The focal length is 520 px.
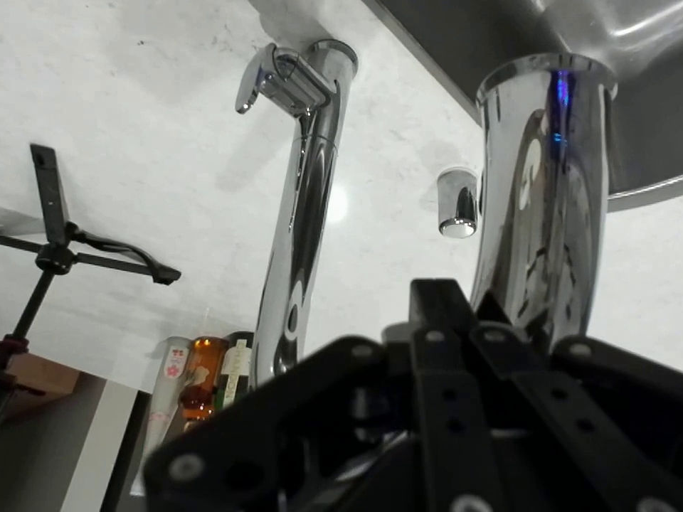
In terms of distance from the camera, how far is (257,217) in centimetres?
68.7

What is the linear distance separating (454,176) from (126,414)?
2.410 metres

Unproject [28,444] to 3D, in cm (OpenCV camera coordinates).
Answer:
(-163.8, 98.4, 272.3)

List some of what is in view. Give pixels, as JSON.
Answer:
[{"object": "nozzle", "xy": [543, 192]}]

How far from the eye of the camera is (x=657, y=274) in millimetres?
720

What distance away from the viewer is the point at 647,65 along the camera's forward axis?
2.124ft

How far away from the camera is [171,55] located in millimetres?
481

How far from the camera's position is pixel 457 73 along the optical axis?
50.9 cm

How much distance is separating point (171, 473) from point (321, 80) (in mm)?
384

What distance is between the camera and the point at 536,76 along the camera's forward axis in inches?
6.96

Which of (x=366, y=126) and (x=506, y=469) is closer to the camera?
(x=506, y=469)

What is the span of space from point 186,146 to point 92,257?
289 millimetres

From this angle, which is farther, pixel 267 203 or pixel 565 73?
pixel 267 203

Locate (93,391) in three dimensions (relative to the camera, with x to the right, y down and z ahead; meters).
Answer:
(-1.198, 0.655, 2.518)

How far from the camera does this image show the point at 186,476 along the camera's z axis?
0.083 m

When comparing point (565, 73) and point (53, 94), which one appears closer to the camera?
point (565, 73)

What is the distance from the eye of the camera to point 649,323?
0.835 meters

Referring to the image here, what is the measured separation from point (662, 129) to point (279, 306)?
52.4 centimetres
